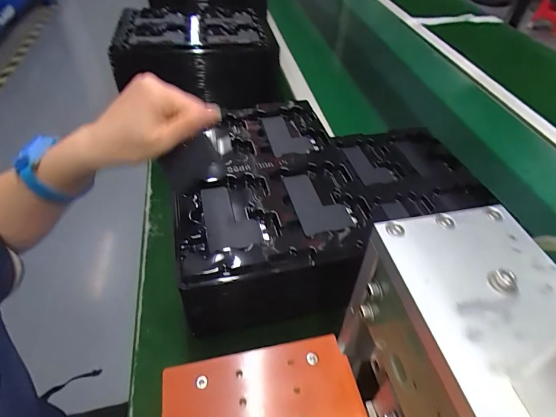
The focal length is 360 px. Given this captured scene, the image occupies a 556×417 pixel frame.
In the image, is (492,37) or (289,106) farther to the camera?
(492,37)

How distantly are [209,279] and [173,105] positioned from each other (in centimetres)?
16.3

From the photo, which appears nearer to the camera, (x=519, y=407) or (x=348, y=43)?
(x=519, y=407)

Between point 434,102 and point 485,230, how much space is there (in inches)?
38.01

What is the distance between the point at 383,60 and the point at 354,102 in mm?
400

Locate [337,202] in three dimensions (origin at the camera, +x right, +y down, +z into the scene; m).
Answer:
(0.068, -0.006, 0.413)

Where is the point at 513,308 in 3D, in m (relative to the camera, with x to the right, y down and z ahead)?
(0.107, 0.046, 0.165)

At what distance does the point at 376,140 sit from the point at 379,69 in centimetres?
55.9

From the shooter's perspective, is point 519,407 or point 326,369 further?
point 326,369

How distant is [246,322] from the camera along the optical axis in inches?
15.32

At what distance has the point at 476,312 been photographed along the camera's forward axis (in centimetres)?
16.2

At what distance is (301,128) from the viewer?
504 millimetres

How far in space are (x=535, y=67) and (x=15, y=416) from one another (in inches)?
48.99

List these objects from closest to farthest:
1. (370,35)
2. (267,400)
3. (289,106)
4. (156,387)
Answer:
1. (267,400)
2. (156,387)
3. (289,106)
4. (370,35)

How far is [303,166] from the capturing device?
1.492ft

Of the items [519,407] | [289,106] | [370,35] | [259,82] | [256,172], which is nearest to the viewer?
[519,407]

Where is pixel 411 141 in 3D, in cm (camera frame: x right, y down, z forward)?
(23.5, -11.7, 63.7)

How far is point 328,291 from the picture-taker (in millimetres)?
369

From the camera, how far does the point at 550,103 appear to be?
3.189ft

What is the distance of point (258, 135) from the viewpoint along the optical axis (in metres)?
0.488

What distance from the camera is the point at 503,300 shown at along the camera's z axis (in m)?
0.167

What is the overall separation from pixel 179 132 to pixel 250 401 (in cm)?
22.7

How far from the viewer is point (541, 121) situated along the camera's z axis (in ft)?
2.323
